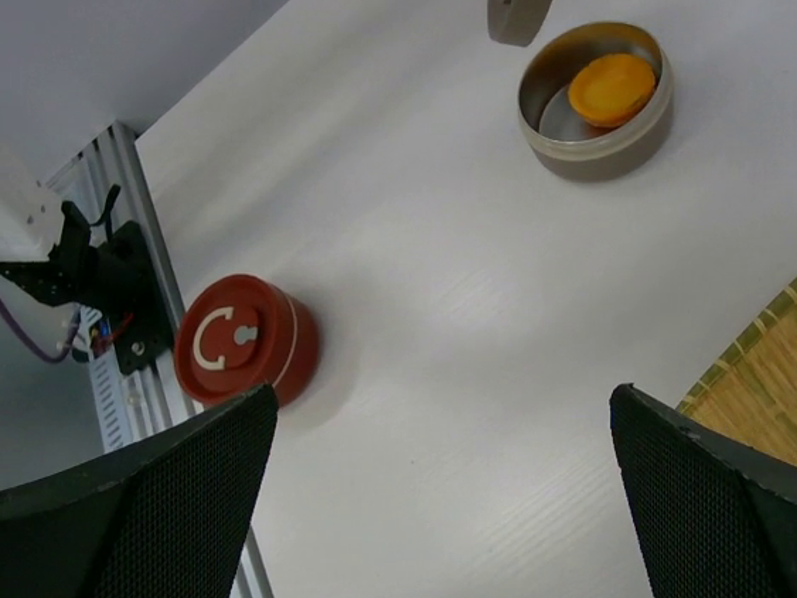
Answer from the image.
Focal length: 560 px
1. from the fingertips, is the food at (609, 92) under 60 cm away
Yes
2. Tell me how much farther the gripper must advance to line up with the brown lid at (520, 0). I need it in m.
0.243
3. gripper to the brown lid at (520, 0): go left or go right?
right
